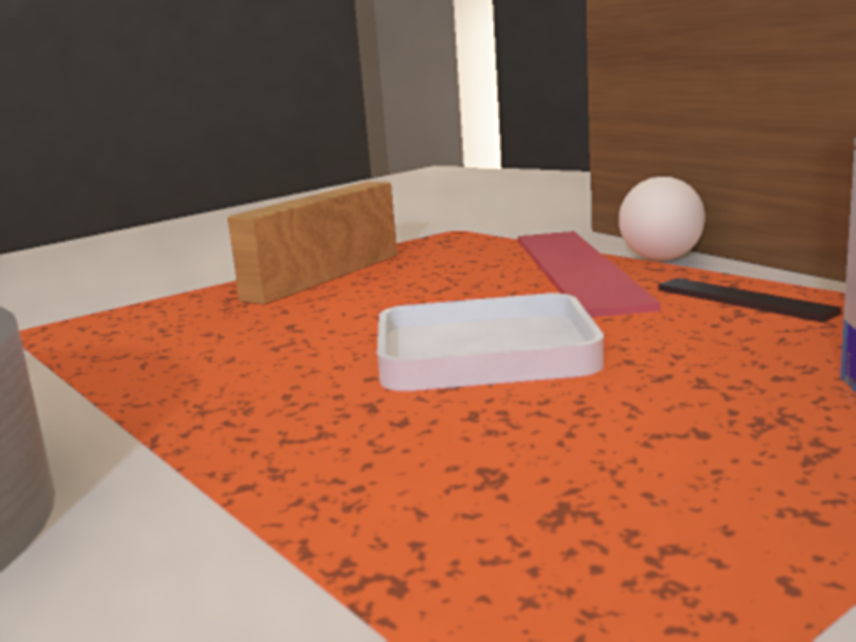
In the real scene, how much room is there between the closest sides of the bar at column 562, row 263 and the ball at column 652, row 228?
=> Around 1.2 cm.
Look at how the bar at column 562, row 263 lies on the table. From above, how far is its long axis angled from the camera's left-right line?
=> Around 86°.
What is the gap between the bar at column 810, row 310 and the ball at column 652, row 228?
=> Around 3.0 cm.
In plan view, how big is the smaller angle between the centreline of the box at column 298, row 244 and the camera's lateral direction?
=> Around 55°.
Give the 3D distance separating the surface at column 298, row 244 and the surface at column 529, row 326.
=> Around 13.4 cm.
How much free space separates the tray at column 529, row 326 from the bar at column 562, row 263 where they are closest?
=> Around 0.5 cm.
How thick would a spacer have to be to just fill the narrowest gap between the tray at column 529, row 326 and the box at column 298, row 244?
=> Around 8.3 cm.
